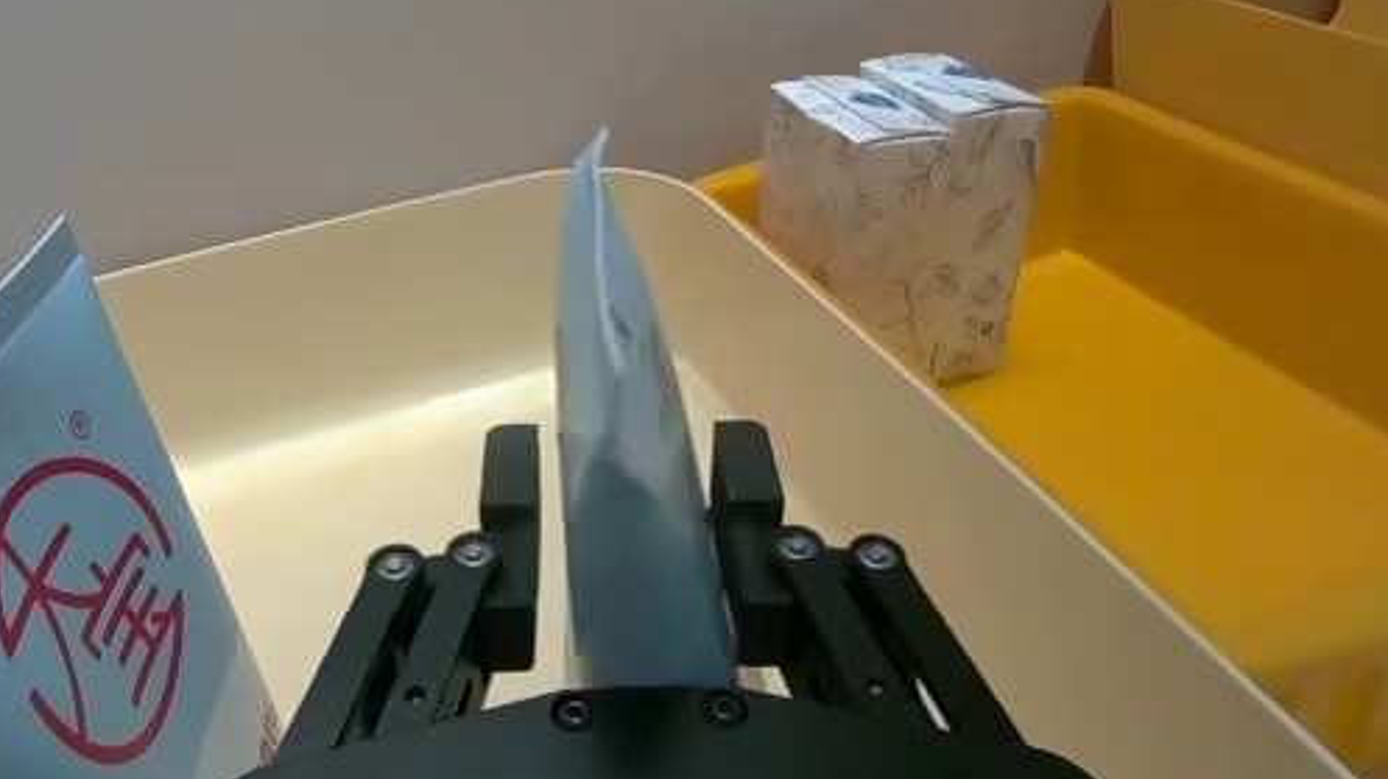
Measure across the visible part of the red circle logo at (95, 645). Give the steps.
Physical size ≈ 3.8 cm
Opposite edges: (56, 458), (120, 764)
Apparent size = √((120 − 56)² + (764 − 458)²) = 313 px
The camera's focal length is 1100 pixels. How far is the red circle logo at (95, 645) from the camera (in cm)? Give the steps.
Distance = focal length × physical size / apparent size = 1100 × 3.8 / 313 = 13.4 cm
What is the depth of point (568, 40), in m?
0.379
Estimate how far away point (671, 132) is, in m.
0.406
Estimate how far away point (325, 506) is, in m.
0.363
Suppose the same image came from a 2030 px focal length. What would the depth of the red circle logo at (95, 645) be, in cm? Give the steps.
Distance = focal length × physical size / apparent size = 2030 × 3.8 / 313 = 24.6 cm
